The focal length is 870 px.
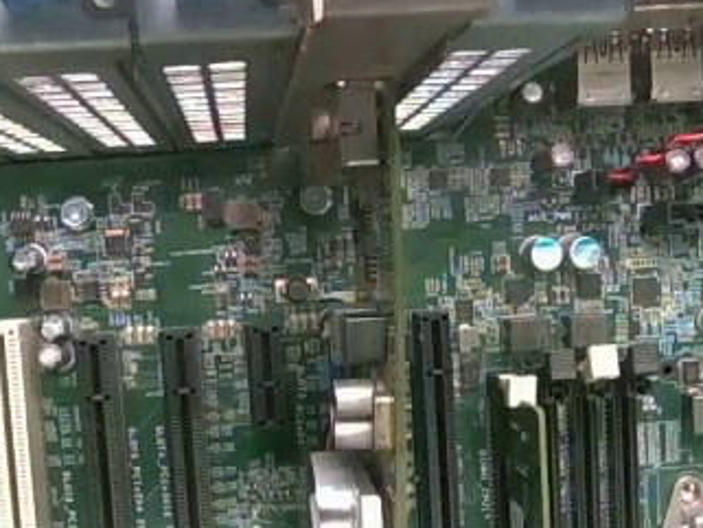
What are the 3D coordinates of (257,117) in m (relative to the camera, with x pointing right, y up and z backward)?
(-0.019, 0.029, -0.171)

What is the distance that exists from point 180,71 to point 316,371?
0.359ft

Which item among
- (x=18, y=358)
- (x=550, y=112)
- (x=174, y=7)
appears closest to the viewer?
(x=174, y=7)

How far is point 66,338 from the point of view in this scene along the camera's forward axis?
0.675 ft

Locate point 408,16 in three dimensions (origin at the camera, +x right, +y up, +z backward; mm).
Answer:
(7, 30, -106)

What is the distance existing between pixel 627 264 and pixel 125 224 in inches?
5.02

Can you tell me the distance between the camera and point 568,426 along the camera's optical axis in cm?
22.1

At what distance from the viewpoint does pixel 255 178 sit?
0.214 meters

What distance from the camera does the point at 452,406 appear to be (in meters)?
0.218

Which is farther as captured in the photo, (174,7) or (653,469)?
(653,469)

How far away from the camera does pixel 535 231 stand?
222 millimetres

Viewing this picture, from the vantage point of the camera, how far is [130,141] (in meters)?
0.189

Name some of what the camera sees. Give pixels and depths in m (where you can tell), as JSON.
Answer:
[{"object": "gpu", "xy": [351, 524]}, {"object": "green motherboard", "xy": [198, 279], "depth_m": 0.213}]

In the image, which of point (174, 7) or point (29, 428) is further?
point (29, 428)

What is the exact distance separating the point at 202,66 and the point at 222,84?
13 mm

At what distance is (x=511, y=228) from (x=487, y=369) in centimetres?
3.6

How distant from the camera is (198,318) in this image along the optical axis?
213 mm

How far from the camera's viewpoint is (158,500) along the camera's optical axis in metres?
0.212
